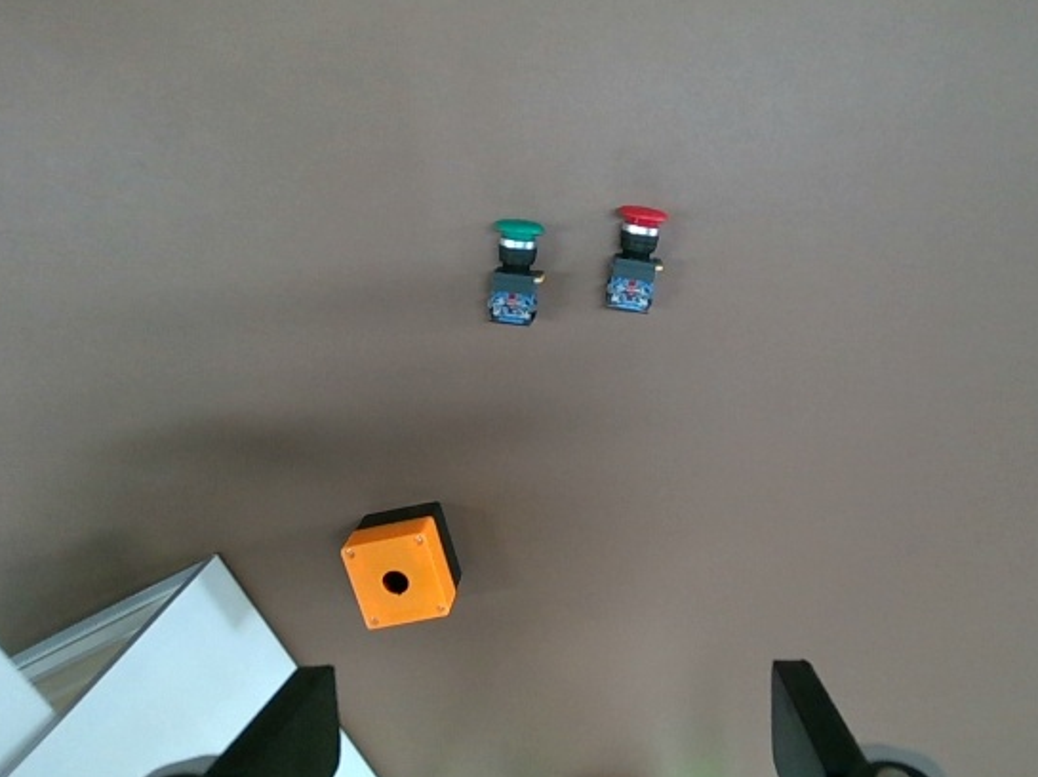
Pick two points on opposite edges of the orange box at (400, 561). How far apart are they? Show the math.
Physical span ≈ 9.3 cm
Endpoints: (388, 514), (415, 619)
Apparent span = √((415 - 388)² + (619 - 514)²) = 108 px
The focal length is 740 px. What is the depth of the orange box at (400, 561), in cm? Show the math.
Depth = focal length × physical span / apparent span = 740 × 9.3 / 108 = 63.7 cm
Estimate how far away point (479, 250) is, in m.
0.587
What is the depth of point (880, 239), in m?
0.583
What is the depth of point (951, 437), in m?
0.632
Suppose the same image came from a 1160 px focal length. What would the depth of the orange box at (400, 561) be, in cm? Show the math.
Depth = focal length × physical span / apparent span = 1160 × 9.3 / 108 = 99.9 cm
